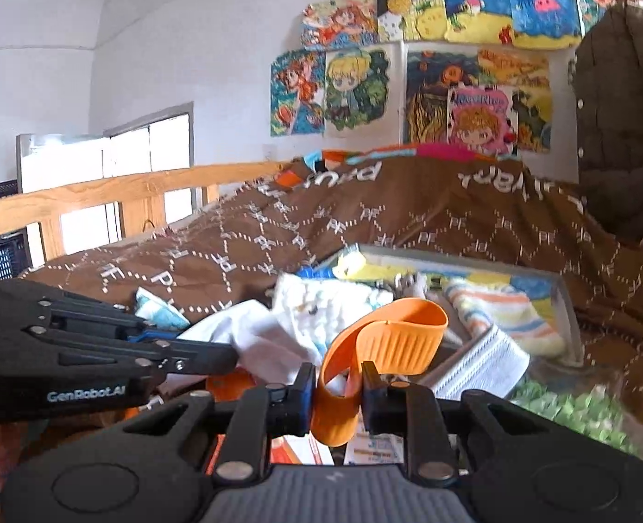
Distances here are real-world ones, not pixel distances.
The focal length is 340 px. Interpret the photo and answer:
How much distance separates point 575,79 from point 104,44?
2736mm

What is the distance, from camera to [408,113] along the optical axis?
3.648ft

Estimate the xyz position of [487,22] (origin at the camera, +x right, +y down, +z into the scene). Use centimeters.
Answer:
(56.4, -85.8, 88.7)

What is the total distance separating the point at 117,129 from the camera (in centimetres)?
183.7

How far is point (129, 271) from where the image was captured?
1.235 feet

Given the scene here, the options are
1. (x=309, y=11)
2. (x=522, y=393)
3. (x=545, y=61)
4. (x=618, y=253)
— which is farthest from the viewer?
(x=309, y=11)

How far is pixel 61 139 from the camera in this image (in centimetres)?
164.1

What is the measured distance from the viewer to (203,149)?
1.556 meters

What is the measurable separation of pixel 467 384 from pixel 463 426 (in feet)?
0.391

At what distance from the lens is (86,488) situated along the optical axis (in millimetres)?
39

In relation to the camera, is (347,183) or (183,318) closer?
(183,318)

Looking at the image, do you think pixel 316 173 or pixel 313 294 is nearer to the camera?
pixel 313 294

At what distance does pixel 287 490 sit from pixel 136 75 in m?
2.306

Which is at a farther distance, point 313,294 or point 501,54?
point 501,54

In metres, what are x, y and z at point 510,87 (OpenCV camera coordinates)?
(0.627, -0.604, 0.929)

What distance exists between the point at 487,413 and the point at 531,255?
533 millimetres

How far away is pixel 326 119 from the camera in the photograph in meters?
1.251

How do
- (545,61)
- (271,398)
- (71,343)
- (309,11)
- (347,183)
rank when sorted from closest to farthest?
1. (271,398)
2. (71,343)
3. (347,183)
4. (545,61)
5. (309,11)

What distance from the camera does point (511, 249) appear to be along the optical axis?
521mm

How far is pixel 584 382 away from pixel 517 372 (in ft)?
0.254

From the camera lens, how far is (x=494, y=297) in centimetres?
37.6

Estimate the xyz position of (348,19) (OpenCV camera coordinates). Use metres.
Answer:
(0.093, -0.945, 1.095)

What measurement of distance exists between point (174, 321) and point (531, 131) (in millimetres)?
1161
